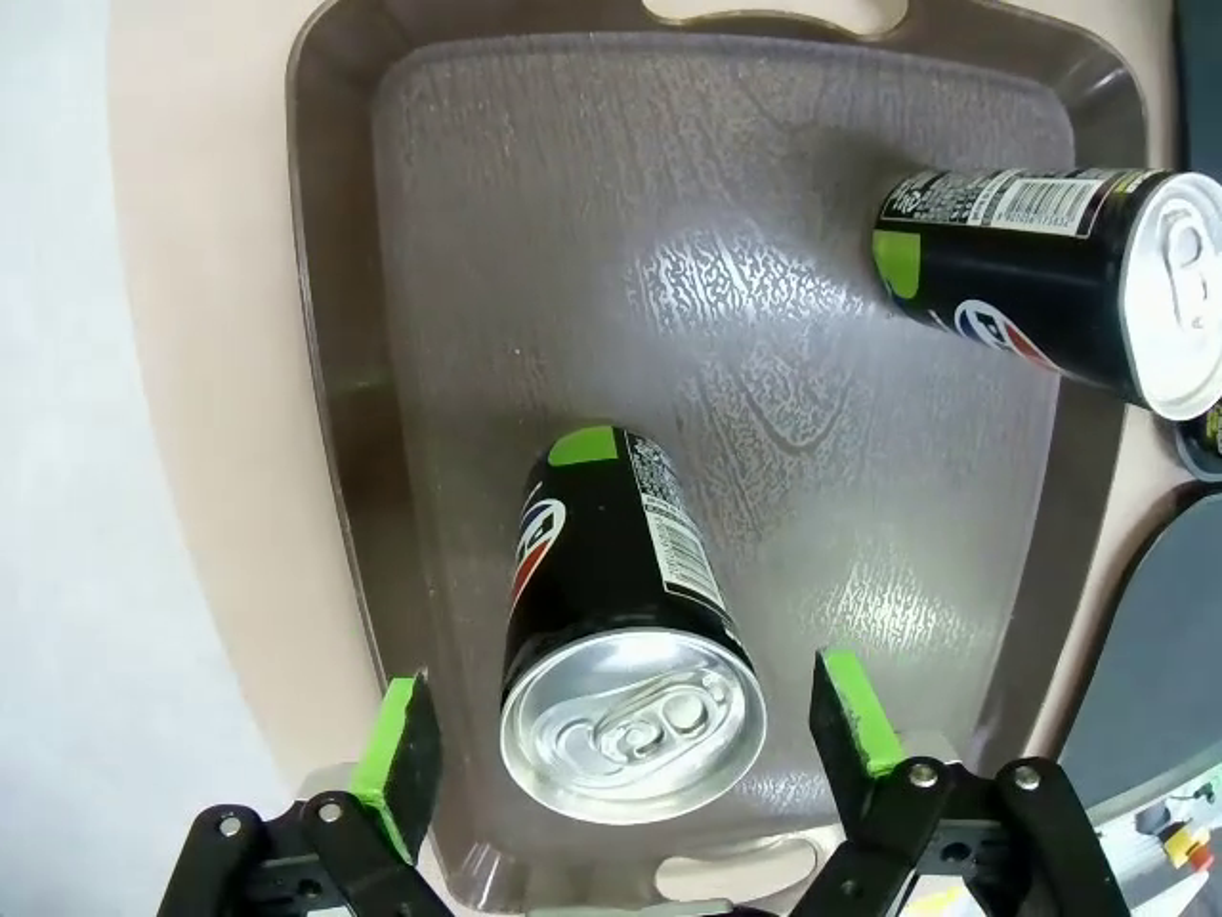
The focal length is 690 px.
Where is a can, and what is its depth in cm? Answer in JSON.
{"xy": [634, 721], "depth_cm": 12.7}
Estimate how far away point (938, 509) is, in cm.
25.1
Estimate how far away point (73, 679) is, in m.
0.249
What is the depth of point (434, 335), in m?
0.206
